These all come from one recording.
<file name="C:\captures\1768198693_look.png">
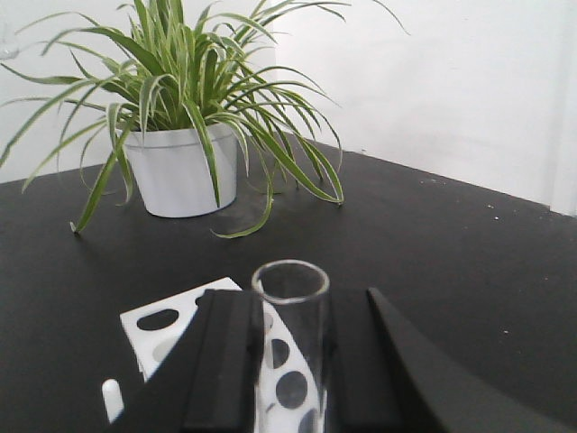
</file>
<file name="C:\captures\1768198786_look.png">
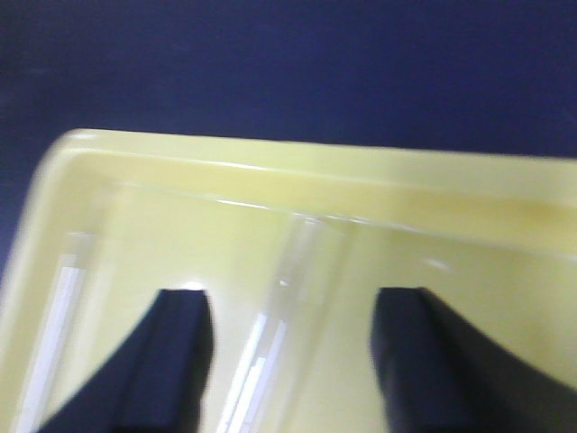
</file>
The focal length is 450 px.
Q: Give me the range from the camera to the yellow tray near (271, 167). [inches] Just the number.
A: 7.7
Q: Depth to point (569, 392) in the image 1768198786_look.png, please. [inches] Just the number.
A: 2.7
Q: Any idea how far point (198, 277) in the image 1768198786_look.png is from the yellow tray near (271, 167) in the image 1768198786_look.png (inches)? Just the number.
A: 3.4
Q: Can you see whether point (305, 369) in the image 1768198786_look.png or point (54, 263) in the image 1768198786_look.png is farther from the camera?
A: point (54, 263) in the image 1768198786_look.png
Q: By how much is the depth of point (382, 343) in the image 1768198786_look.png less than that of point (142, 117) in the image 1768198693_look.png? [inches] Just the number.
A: 13.4
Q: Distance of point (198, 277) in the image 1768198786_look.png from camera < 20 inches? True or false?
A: True
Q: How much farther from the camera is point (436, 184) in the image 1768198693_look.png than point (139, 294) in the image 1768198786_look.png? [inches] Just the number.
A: 17.0
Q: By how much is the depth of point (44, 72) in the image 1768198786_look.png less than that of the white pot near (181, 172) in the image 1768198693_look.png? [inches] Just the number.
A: 8.3
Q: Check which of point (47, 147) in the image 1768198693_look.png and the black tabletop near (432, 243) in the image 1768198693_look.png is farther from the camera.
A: point (47, 147) in the image 1768198693_look.png
